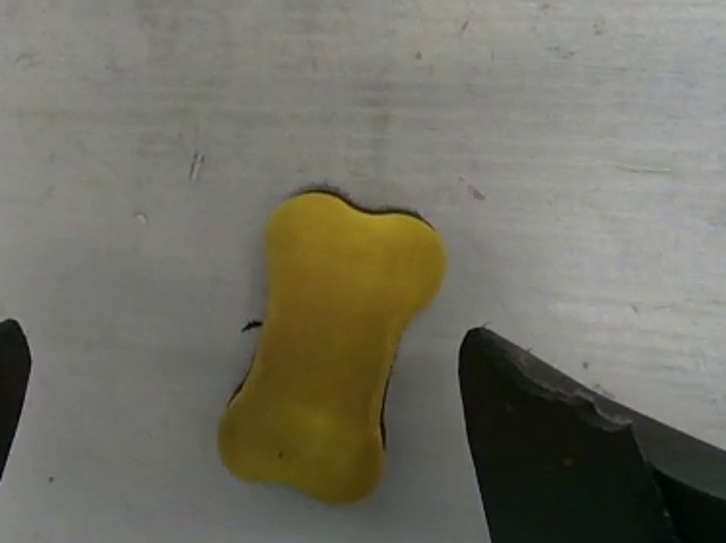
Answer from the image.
Operator: Please determine how far apart the point at (616,452) and the yellow peanut-shaped eraser @ (332,350) are.
Robot: About 8.3 cm
Operator: Please report the distance between the lens and the yellow peanut-shaped eraser @ (332,350).
Robot: About 17.0 cm
Operator: Could you estimate how far the point at (528,518) is from the camera?
Robot: About 12.2 cm
Operator: Compare the depth of the point at (20,499) and the point at (616,452); which is closer to the camera?
Robot: The point at (616,452)
Operator: Could you estimate how far the point at (695,474) is from the camera?
Robot: About 8.9 cm
Operator: what is distance of the point at (32,260) to the camera
Robot: About 18.9 cm
Operator: Can you tell how far the point at (80,95) is from the camera?
Robot: About 17.9 cm
